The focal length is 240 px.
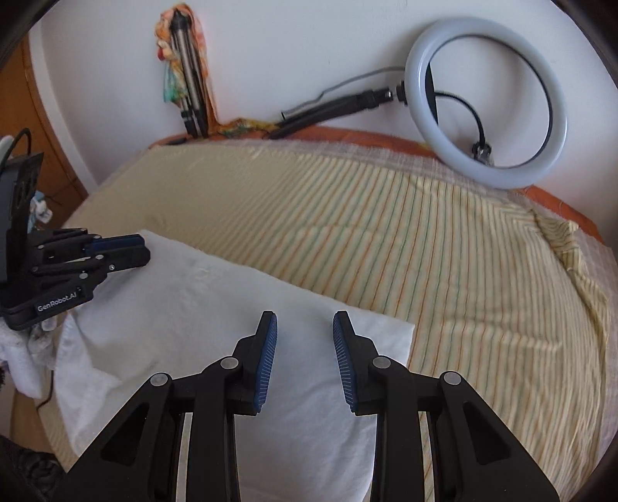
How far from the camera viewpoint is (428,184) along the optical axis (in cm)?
23.7

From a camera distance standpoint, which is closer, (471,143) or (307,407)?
(307,407)

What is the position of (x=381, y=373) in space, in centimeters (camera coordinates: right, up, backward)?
(2.6, -3.9, -6.9)

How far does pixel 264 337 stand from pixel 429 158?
0.32m

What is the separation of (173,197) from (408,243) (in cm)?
29.6

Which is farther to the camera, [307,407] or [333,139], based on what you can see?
[333,139]

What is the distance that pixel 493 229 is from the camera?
187mm

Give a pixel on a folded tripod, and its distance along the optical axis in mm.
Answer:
[191, 97], 360 mm

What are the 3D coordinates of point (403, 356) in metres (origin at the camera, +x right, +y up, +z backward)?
(0.055, -0.057, -0.117)

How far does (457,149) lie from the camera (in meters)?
0.24

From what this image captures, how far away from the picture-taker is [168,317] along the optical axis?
0.14m

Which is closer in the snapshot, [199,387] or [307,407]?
[199,387]

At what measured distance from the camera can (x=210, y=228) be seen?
0.23 metres

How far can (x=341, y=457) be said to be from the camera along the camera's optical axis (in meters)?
0.09

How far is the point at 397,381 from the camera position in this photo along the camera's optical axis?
6.5 centimetres

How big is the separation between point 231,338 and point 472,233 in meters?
0.23

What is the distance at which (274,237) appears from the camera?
0.21 metres

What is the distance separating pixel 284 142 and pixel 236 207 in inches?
6.29

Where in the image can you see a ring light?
(489, 102)
